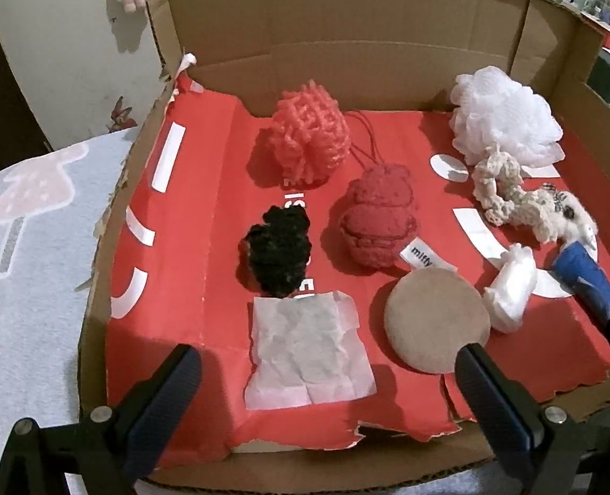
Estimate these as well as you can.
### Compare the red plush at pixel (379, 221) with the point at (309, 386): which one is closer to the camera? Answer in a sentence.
In the comparison between the red plush at pixel (379, 221) and the point at (309, 386), the closer to the camera is the point at (309, 386).

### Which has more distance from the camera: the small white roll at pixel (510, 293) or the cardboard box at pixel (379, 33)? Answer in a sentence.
Of the cardboard box at pixel (379, 33) and the small white roll at pixel (510, 293), the more distant from the viewpoint is the cardboard box.

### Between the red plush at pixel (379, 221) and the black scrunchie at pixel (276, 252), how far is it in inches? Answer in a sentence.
Measured point to point, the black scrunchie at pixel (276, 252) and the red plush at pixel (379, 221) are 2 in apart.

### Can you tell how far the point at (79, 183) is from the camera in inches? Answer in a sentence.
Relative to the camera, the point at (79, 183) sits at a depth of 9 in.

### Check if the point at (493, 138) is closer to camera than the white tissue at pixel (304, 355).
No

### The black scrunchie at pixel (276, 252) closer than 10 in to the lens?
Yes

